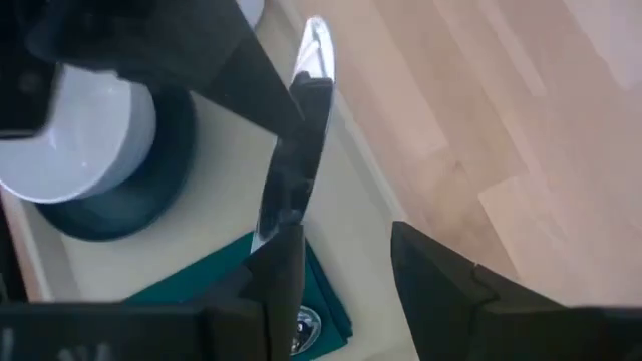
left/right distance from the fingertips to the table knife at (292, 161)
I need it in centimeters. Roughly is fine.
2 centimeters to the left.

